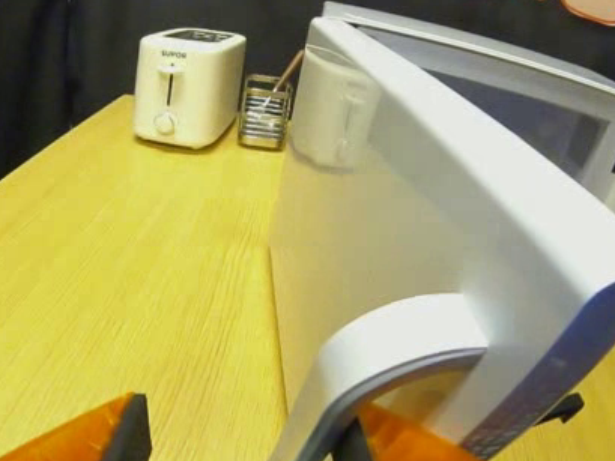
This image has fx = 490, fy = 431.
Find which of the door handle near [360, 385] and the spot at pixel [265, 404] lies farther from the camera. spot at pixel [265, 404]
camera to the spot at pixel [241, 386] distance pls
Use inches. Digits only. 11.9
Range to the spot at pixel [75, 328]? Use inches. Digits only. 12.1
quick check: the spot at pixel [448, 140] or the spot at pixel [289, 317] closer to cam? spot at pixel [448, 140]
In this picture, how far from the camera is the spot at pixel [15, 150]? Use inches. Digits only. 27.7
Quick one: depth of the spot at pixel [475, 125]? Use inches. Digits only. 6.0
